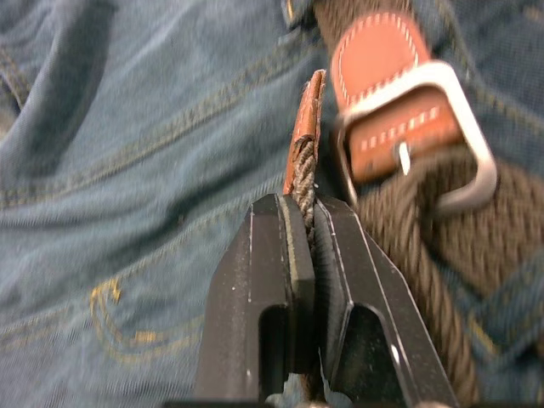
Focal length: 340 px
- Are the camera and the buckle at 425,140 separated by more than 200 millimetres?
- no
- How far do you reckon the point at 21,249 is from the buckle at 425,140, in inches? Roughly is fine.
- 8 inches
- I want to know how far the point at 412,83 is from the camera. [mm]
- 100 millimetres
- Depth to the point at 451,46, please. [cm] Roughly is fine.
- 11 centimetres
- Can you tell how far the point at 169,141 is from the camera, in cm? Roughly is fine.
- 17 centimetres
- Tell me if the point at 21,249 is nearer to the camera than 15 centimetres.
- no
